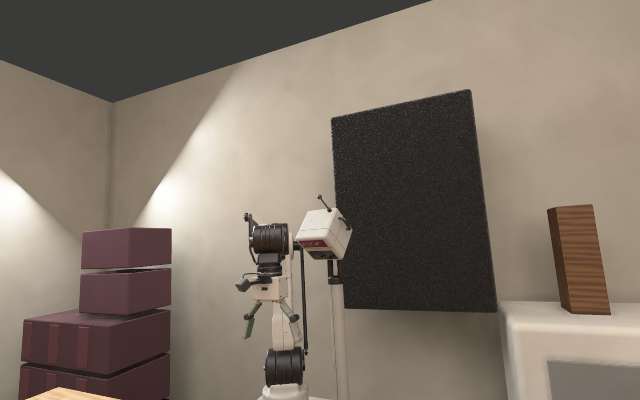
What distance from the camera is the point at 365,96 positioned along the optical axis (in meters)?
2.14

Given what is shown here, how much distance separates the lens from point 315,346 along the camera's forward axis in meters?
2.10

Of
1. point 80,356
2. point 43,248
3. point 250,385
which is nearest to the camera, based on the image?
point 80,356

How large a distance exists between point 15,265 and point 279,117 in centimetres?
225.8

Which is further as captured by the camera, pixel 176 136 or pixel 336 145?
pixel 176 136

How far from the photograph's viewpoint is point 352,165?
170.3cm

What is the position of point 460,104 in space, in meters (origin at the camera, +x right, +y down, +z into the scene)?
(0.675, -0.459, 1.522)

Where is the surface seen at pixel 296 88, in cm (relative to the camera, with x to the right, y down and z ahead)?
(-17.5, -83.1, 236.1)

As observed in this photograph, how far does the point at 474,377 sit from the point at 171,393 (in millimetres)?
2248

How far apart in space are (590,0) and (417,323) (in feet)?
6.59

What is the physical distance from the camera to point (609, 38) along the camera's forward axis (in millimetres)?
1649

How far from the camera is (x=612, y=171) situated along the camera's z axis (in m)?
1.59

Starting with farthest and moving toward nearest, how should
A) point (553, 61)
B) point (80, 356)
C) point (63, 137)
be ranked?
point (63, 137), point (80, 356), point (553, 61)

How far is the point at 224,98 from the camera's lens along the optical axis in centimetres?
262.2

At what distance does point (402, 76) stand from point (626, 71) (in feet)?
3.69

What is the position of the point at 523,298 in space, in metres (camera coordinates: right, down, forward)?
(1.078, 0.522, 1.678)

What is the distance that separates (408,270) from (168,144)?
2.35 metres

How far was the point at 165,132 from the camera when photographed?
2850 mm

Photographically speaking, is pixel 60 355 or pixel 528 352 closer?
pixel 528 352

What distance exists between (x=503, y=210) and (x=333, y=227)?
1.18 metres

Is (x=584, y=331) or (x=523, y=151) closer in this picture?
(x=584, y=331)

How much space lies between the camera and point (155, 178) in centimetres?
283.9

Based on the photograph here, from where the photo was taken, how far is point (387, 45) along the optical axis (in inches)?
83.38
